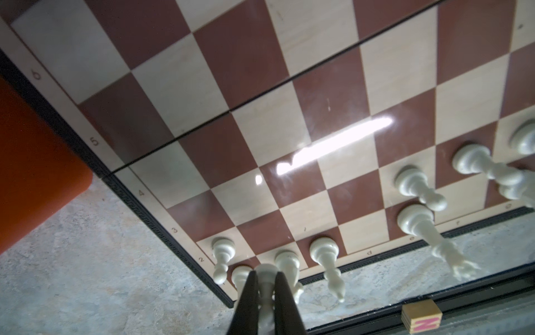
### Poking the block located at (422,320) so it moves toward the image's vertical centre line: left or right side?
right

### Suppose the block located at (422,320) gets flicked horizontally so it leaves the picture as soon as possible. Does it go right or left?
right

